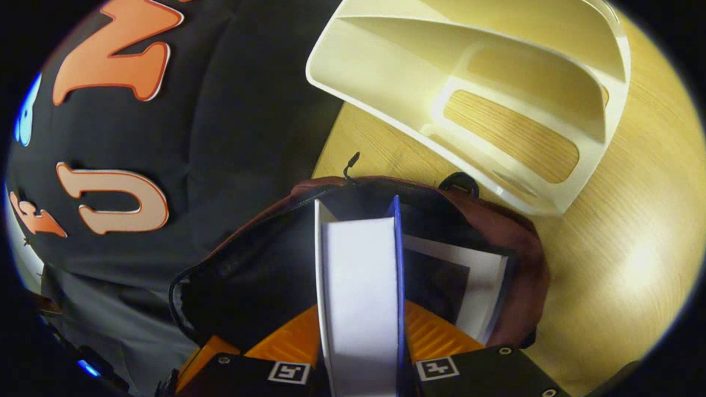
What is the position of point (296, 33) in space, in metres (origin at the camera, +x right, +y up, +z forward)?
(-0.108, 0.359, 0.344)

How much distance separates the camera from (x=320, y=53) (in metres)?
0.197

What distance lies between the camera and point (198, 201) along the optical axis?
50.7 cm

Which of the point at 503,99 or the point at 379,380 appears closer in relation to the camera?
the point at 379,380

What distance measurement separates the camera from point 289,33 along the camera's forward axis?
0.339 meters

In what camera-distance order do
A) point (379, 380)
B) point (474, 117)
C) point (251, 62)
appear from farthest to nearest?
1. point (251, 62)
2. point (474, 117)
3. point (379, 380)

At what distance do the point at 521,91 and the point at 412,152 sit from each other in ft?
0.624

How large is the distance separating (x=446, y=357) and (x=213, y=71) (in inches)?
20.13

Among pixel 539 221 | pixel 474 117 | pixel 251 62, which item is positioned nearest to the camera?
pixel 539 221

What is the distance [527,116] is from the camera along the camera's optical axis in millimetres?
183

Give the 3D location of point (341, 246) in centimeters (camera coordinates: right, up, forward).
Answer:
(-0.5, -2.5, 10.9)

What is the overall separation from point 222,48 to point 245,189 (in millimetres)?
382

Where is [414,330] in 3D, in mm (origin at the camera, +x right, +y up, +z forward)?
(29, -72, 96)

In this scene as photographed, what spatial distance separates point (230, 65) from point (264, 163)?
27.5 cm

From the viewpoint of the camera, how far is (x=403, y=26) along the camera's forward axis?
19.3cm

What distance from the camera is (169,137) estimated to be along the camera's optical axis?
363mm

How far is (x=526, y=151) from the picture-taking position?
0.619ft

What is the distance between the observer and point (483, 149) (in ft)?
0.756

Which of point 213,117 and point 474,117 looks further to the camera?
point 213,117

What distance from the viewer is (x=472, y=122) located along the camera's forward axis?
24.2cm

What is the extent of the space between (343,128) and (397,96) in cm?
28.1

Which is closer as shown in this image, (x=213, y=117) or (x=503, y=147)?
(x=503, y=147)

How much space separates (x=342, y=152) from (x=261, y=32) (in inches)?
13.44
